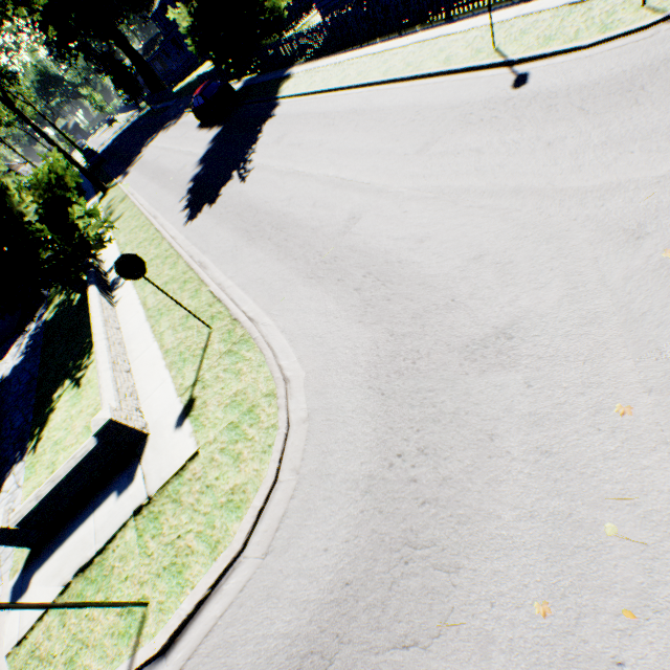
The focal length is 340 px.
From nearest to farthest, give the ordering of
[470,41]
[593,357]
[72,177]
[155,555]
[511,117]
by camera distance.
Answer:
[593,357], [155,555], [511,117], [470,41], [72,177]

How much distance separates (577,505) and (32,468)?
11.2 metres

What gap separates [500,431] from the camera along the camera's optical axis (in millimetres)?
3762

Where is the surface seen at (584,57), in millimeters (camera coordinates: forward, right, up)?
(6855, 5109, 5688)

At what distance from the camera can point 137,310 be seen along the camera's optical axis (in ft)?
34.2

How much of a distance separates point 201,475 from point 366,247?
5125 millimetres

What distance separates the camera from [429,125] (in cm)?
837

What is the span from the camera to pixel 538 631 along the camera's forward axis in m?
2.79

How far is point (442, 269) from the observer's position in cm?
550

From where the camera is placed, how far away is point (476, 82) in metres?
8.46

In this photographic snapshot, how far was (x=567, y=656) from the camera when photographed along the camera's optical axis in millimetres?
2646

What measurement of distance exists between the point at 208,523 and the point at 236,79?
3251cm

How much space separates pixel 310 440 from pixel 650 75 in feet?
27.2

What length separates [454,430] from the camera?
158 inches

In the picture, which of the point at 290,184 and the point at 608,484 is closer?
the point at 608,484

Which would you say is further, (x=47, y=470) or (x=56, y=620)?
(x=47, y=470)

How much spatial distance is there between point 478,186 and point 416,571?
20.1 feet

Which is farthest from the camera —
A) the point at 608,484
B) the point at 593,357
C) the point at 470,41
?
the point at 470,41

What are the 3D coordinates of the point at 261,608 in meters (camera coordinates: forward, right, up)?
(3.94, -0.87, -3.22)

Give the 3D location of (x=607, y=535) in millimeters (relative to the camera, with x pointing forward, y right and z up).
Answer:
(2908, 2367, -1740)

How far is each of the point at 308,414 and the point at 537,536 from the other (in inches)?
124

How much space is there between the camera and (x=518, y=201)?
18.2ft
